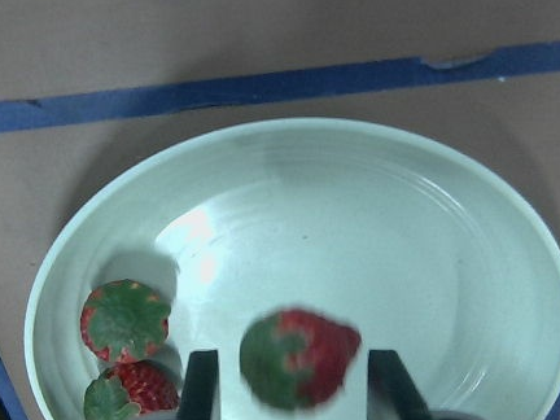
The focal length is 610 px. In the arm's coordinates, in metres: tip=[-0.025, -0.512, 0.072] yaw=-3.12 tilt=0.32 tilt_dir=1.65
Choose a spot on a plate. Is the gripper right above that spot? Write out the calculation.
Plate: at (367, 224)
Going straight down, the gripper lands at: (296, 382)
Error right in the image ≈ 0.028 m
Error up in the image ≈ 0.009 m
Image right, in the arm's axes = (cos(yaw), sin(yaw)) = (cos(-3.12), sin(-3.12)) = (-1.000, -0.022)
Image up, in the arm's axes = (-sin(yaw), cos(yaw)) = (0.022, -1.000)
Move = error right · image right + error up · image up = 0.028 · (-1.000, -0.022) + 0.009 · (0.022, -1.000) = (-0.028, -0.010) m
Target = tip + move = (-0.025, -0.512) + (-0.028, -0.010) = (-0.053, -0.522) m
Length of the move = √((-0.028)² + (-0.010)²) = 0.030 m
Lined up (within 0.02 m)? 0.030 ≥ 0.02, so no
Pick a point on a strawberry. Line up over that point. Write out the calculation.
Strawberry: at (298, 353)
Going straight down, the gripper lands at: (296, 382)
Error right in the image ≈ 0.000 m
Error up in the image ≈ 0.008 m
Image right, in the arm's axes = (cos(yaw), sin(yaw)) = (cos(-3.12), sin(-3.12)) = (-1.000, -0.022)
Image up, in the arm's axes = (-sin(yaw), cos(yaw)) = (0.022, -1.000)
Move = error right · image right + error up · image up = 0.000 · (-1.000, -0.022) + 0.008 · (0.022, -1.000) = (0.000, -0.008) m
Target = tip + move = (-0.025, -0.512) + (0.000, -0.008) = (-0.025, -0.520) m
Length of the move = √(0.000² + (-0.008)²) = 0.008 m
Already lined up (within 0.02 m)? 0.008 < 0.02, so yes
